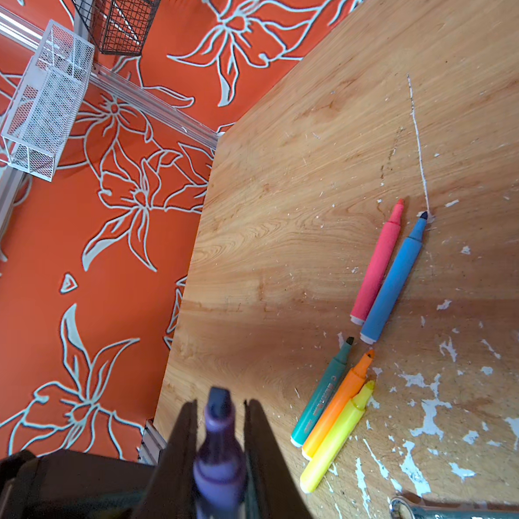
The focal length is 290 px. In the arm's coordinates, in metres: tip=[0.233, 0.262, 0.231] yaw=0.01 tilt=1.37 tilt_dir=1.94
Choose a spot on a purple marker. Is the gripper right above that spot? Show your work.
Purple marker: pixel (221, 461)
Spot straight below the gripper: (218, 415)
Error right in the image ~ 0.021 m
Error up in the image ~ -0.013 m
Image right, in the arm's axes = (cos(yaw), sin(yaw)) = (cos(0.01), sin(0.01)) = (1.000, 0.010)
Image up, in the arm's axes = (-sin(yaw), cos(yaw)) = (-0.010, 1.000)
Move = error right * image right + error up * image up = 0.021 * (1.000, 0.010) + (-0.013) * (-0.010, 1.000) = (0.021, -0.013) m
New position = tip + move = (0.233, 0.262) + (0.021, -0.013) = (0.254, 0.249) m
Length of the move = sqrt(0.021**2 + (-0.013)**2) = 0.025 m
Lined up (within 0.02 m)? 0.025 >= 0.02, so no
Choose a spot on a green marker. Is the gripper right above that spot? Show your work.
Green marker: pixel (338, 366)
Spot straight below the gripper: (218, 415)
Error right in the image ~ -0.106 m (measured in the arm's xy plane; from this camera angle, the point appears right of the landing spot)
Error up in the image ~ 0.079 m
Image right, in the arm's axes = (cos(yaw), sin(yaw)) = (cos(0.01), sin(0.01)) = (1.000, 0.010)
Image up, in the arm's axes = (-sin(yaw), cos(yaw)) = (-0.010, 1.000)
Move = error right * image right + error up * image up = -0.106 * (1.000, 0.010) + 0.079 * (-0.010, 1.000) = (-0.107, 0.078) m
New position = tip + move = (0.233, 0.262) + (-0.107, 0.078) = (0.126, 0.340) m
Length of the move = sqrt((-0.107)**2 + 0.078**2) = 0.132 m
Lined up (within 0.02 m)? 0.132 >= 0.02, so no
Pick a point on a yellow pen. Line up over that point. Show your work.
Yellow pen: pixel (329, 448)
Spot straight below the gripper: (218, 415)
Error right in the image ~ -0.138 m (measured in the arm's xy plane; from this camera angle, the point appears right of the landing spot)
Error up in the image ~ 0.017 m (measured in the arm's xy plane; from this camera angle, the point appears below the landing spot)
Image right, in the arm's axes = (cos(yaw), sin(yaw)) = (cos(0.01), sin(0.01)) = (1.000, 0.010)
Image up, in the arm's axes = (-sin(yaw), cos(yaw)) = (-0.010, 1.000)
Move = error right * image right + error up * image up = -0.138 * (1.000, 0.010) + 0.017 * (-0.010, 1.000) = (-0.138, 0.016) m
New position = tip + move = (0.233, 0.262) + (-0.138, 0.016) = (0.095, 0.278) m
Length of the move = sqrt((-0.138)**2 + 0.016**2) = 0.139 m
Lined up already (within 0.02 m)? 0.139 >= 0.02, so no
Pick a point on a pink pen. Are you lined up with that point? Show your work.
Pink pen: pixel (385, 247)
Spot straight below the gripper: (218, 415)
Error right in the image ~ -0.019 m (measured in the arm's xy plane; from this camera angle, the point appears right of the landing spot)
Error up in the image ~ 0.160 m
Image right, in the arm's axes = (cos(yaw), sin(yaw)) = (cos(0.01), sin(0.01)) = (1.000, 0.010)
Image up, in the arm's axes = (-sin(yaw), cos(yaw)) = (-0.010, 1.000)
Move = error right * image right + error up * image up = -0.019 * (1.000, 0.010) + 0.160 * (-0.010, 1.000) = (-0.021, 0.160) m
New position = tip + move = (0.233, 0.262) + (-0.021, 0.160) = (0.212, 0.422) m
Length of the move = sqrt((-0.021)**2 + 0.160**2) = 0.161 m
Lined up (within 0.02 m)? 0.161 >= 0.02, so no
